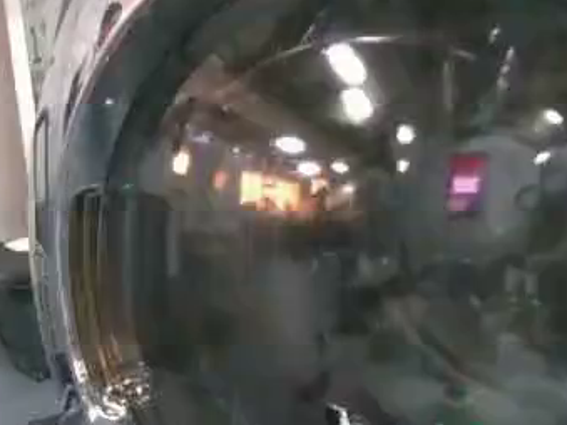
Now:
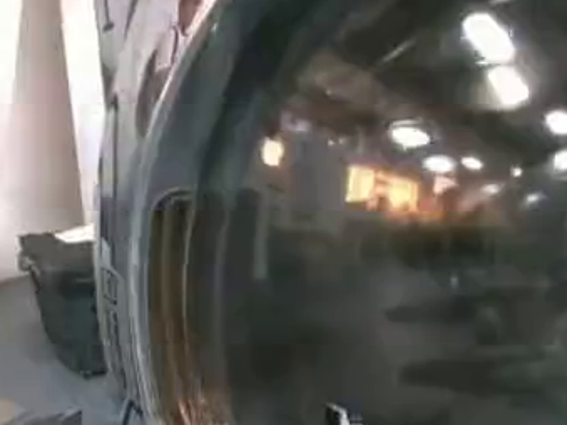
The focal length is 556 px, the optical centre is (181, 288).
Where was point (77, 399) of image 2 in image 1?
[31, 400]
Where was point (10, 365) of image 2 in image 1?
out of view
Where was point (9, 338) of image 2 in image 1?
out of view
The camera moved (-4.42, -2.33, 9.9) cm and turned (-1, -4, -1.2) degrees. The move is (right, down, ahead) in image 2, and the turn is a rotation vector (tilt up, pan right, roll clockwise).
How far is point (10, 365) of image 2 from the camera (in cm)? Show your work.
Match in image 1: out of view, so can't triangulate
Depth by eye ≈ 188.6 cm
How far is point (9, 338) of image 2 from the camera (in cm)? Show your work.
Match in image 1: out of view, so can't triangulate
Depth by eye ≈ 218.5 cm
